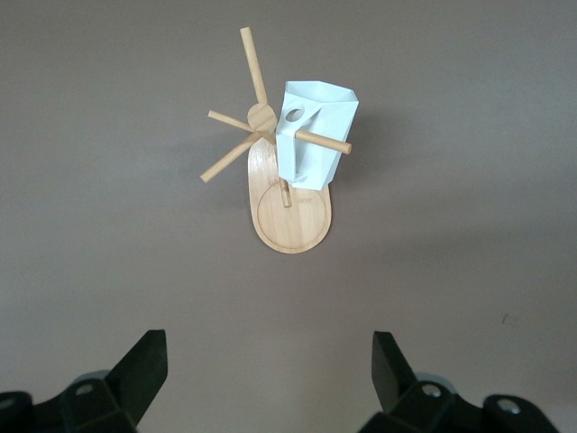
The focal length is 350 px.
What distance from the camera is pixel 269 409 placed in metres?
0.659

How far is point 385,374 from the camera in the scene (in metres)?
0.128

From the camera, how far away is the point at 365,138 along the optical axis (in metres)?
0.592

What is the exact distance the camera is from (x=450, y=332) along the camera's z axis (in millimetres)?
625

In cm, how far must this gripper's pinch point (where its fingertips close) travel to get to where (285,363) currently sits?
52.4

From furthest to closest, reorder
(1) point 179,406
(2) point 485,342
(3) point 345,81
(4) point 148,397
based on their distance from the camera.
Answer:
(1) point 179,406 → (2) point 485,342 → (3) point 345,81 → (4) point 148,397

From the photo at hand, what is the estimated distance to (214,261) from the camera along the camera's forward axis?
63.0 cm

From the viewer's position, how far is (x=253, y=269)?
628mm

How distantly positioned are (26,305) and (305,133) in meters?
0.656

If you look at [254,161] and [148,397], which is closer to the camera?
[148,397]

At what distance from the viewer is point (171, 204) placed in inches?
24.47

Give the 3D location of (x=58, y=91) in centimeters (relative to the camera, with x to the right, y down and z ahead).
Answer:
(-40.8, -22.5, 60.6)

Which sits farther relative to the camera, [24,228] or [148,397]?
[24,228]

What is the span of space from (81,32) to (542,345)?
0.975m

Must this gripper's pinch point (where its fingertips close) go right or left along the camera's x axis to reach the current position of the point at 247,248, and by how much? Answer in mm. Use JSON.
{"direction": "left", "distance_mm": 68}

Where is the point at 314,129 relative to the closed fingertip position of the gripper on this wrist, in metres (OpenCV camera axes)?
(0.033, -0.153, 0.186)

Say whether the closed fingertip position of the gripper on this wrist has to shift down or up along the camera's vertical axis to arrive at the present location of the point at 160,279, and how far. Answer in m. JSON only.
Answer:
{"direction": "down", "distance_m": 0.045}

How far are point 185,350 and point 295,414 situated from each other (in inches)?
9.48

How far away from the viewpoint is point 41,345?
0.666 metres

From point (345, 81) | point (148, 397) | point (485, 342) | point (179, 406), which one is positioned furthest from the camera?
point (179, 406)

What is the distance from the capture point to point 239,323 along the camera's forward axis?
64.2 centimetres

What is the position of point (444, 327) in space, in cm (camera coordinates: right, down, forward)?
(27.6, 19.3, 62.5)

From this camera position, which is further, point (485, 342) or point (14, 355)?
point (14, 355)

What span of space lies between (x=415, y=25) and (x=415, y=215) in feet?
1.023

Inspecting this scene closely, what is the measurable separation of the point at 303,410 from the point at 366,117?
1.795 feet

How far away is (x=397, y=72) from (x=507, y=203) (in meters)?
0.291

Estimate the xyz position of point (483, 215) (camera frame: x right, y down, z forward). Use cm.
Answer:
(33.1, -0.9, 59.8)
